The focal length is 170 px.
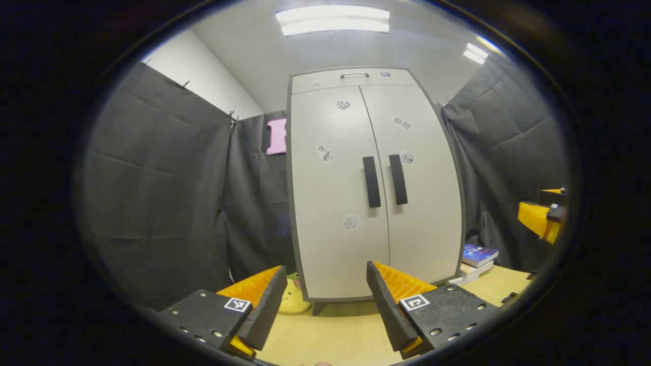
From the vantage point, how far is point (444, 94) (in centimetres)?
136.7

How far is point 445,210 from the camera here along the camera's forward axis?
0.369 m

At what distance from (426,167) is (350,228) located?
0.301 m

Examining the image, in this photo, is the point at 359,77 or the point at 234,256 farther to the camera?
the point at 234,256

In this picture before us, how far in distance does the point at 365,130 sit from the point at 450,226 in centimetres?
41.8

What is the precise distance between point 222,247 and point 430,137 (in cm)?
129.2

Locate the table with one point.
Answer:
(335, 335)

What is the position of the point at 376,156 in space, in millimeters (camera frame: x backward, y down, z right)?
(-440, -95, 149)

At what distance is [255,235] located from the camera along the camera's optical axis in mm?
1013

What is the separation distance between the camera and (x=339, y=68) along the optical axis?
1.714 feet

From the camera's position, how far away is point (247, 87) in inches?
64.97

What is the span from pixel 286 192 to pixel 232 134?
2.379ft

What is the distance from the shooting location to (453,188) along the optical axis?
1.214ft

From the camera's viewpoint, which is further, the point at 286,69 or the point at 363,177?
the point at 286,69

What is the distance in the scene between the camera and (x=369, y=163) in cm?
43.0

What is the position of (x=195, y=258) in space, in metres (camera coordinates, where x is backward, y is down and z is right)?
(-0.631, 0.479, -0.744)

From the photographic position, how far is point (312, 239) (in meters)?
0.430

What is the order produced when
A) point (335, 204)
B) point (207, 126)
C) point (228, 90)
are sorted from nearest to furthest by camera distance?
1. point (335, 204)
2. point (207, 126)
3. point (228, 90)
